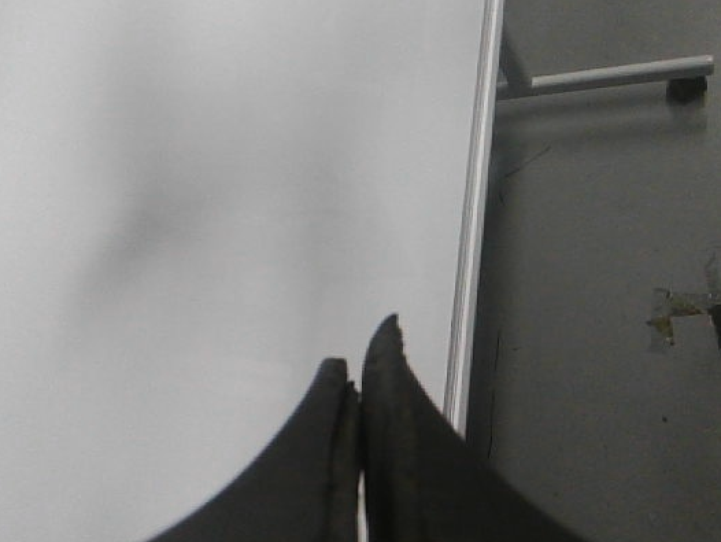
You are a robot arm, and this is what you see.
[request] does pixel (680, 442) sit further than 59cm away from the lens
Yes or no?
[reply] yes
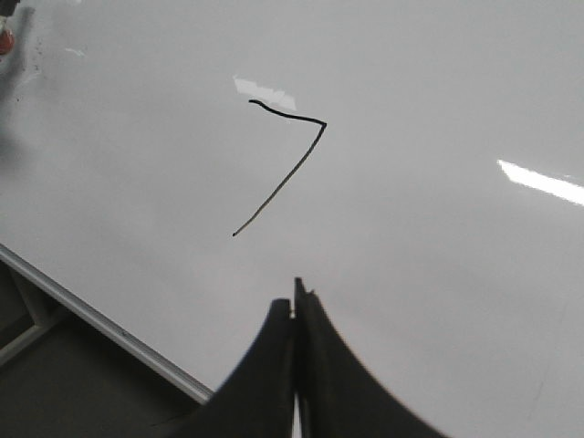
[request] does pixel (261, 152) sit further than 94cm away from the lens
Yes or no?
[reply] no
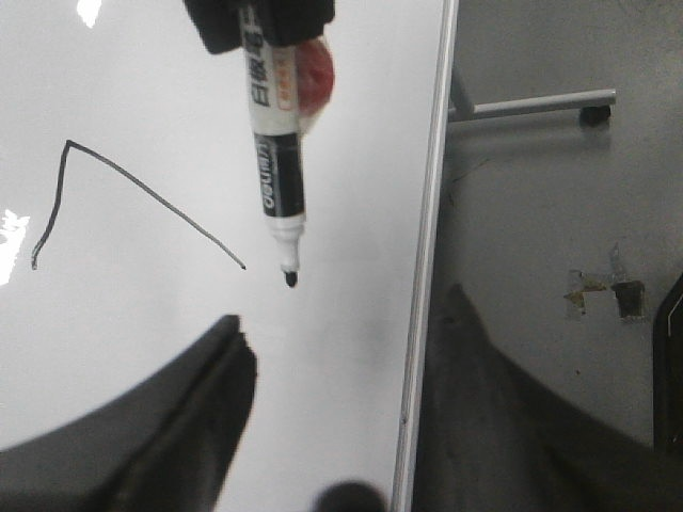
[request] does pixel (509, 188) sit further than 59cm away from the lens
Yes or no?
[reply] yes
